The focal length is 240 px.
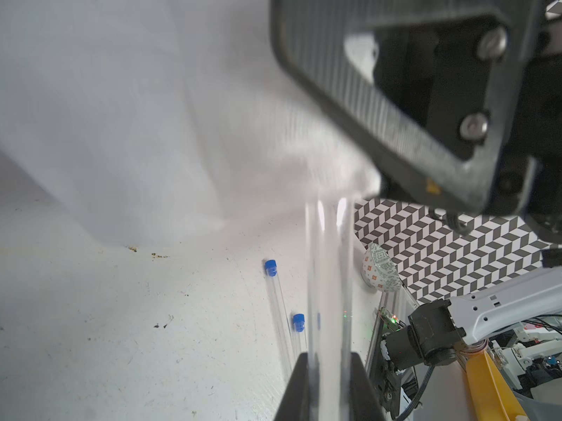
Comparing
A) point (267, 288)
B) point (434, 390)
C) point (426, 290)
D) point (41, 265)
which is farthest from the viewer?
point (426, 290)

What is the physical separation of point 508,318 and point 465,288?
1.128 ft

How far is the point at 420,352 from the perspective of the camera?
364mm

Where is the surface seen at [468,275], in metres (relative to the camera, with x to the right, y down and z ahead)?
(0.506, 0.163, 0.560)

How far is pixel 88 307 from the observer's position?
0.684ft

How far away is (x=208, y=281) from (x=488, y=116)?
284 mm

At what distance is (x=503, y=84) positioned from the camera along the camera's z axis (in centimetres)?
5.8

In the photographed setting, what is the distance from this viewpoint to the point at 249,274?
32.9 cm

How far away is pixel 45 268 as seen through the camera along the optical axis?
209 mm

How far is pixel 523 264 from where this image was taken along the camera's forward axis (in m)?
0.493

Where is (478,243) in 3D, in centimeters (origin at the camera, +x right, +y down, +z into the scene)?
(51.2, 7.8, 53.8)

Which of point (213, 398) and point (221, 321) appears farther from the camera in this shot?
point (221, 321)

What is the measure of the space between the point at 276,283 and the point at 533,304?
0.357m

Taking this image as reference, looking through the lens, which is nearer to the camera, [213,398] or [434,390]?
[213,398]

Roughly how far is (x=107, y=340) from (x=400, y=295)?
0.616 m

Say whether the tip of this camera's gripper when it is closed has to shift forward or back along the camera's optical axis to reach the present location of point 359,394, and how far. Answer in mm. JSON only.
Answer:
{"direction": "back", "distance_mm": 28}

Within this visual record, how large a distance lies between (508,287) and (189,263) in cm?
43.4

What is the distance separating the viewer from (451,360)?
33.8 cm

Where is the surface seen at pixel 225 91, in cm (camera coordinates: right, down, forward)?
(-1.2, -2.5, 5.6)

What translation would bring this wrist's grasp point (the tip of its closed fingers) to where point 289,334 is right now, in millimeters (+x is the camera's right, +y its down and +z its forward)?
(-1, 102, 222)

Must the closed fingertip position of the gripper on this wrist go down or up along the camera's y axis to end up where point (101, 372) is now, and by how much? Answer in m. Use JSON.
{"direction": "down", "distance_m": 0.057}

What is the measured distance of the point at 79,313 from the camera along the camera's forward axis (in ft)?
0.667

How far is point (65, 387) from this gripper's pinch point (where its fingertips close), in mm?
188

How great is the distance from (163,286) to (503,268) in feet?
2.411

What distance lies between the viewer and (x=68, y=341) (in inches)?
7.51

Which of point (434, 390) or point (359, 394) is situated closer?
point (359, 394)

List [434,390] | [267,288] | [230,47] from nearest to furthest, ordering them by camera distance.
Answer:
1. [230,47]
2. [267,288]
3. [434,390]
